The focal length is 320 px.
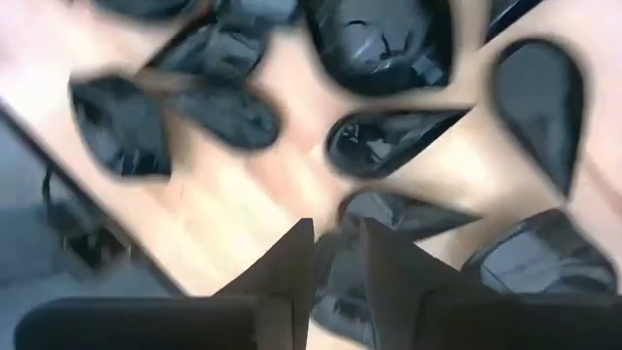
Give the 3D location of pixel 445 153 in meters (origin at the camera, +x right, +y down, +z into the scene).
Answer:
(0.093, -0.017, 0.215)

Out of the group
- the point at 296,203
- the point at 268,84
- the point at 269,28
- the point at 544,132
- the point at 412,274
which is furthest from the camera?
the point at 296,203

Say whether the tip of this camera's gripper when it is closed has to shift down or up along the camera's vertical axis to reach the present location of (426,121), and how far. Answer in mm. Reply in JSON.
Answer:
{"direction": "up", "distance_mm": 53}

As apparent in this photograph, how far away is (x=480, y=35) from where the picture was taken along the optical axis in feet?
0.621

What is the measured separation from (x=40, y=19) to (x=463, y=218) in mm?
372

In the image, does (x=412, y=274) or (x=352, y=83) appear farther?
(x=352, y=83)

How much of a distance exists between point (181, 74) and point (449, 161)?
0.200m

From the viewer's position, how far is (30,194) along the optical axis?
31.9cm

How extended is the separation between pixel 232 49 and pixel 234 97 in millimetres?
33

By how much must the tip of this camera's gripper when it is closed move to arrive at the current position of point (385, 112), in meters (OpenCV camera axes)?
(0.038, -0.060, 0.092)

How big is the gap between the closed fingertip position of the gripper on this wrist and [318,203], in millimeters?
142

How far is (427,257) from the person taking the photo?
0.248 ft

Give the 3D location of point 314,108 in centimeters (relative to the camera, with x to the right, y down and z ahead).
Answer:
(0.4, -5.0, 22.9)

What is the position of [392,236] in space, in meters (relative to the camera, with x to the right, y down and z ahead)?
(0.023, 0.017, 0.089)

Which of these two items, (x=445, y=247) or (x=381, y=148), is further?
(x=445, y=247)

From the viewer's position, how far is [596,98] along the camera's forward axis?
0.605ft

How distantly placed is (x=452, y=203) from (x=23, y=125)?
0.398m

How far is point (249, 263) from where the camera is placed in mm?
287

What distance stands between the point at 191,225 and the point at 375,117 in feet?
0.634

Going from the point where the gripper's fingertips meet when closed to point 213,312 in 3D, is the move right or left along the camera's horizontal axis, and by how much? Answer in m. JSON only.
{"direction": "left", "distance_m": 0.021}

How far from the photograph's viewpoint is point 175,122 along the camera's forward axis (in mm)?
261

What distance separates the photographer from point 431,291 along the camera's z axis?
6.1cm

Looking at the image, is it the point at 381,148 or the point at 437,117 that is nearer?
the point at 437,117

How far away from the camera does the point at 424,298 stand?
0.201 feet

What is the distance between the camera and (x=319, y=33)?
0.630 ft

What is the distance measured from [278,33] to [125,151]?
0.155 m

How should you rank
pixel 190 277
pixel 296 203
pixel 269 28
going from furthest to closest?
pixel 190 277 > pixel 296 203 > pixel 269 28
